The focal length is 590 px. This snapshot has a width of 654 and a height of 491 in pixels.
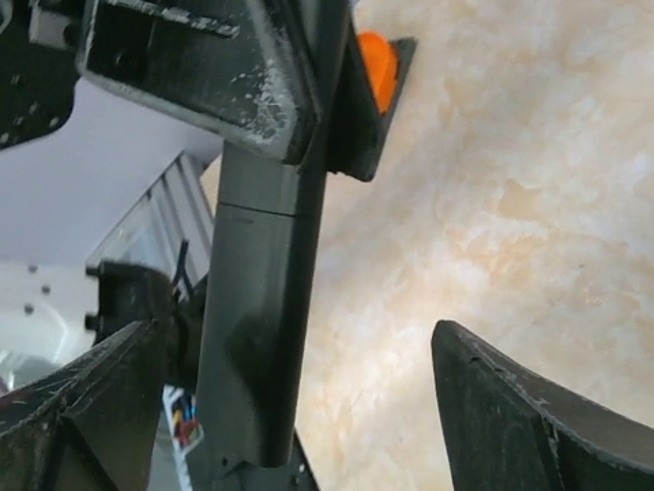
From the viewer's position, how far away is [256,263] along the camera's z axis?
14.0 cm

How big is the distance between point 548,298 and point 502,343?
0.136 ft

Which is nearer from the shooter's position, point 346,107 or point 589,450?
point 589,450

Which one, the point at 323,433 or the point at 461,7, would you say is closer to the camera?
the point at 323,433

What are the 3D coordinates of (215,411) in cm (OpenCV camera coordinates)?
(-2.9, 4.3, 15.0)

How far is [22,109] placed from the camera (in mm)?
258

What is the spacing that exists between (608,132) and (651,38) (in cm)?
7.3

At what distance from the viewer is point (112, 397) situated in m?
0.106

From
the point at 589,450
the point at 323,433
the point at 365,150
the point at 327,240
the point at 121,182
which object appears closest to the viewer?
the point at 589,450

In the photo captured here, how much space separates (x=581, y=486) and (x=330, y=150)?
95 mm

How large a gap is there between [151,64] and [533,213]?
317mm

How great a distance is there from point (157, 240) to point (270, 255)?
59.7 cm

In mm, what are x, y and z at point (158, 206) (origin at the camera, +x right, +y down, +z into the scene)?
(-210, -48, 730)

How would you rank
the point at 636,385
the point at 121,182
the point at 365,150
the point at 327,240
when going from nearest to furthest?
the point at 365,150 < the point at 636,385 < the point at 327,240 < the point at 121,182

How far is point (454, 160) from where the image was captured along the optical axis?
18.56 inches

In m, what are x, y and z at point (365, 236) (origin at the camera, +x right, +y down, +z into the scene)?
(0.032, -0.007, 0.499)

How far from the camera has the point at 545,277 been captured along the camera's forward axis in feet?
1.270

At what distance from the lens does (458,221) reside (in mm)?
447

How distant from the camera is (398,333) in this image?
1.454 ft

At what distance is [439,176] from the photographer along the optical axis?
1.556 feet

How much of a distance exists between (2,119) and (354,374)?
300mm

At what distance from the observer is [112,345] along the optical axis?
0.120m
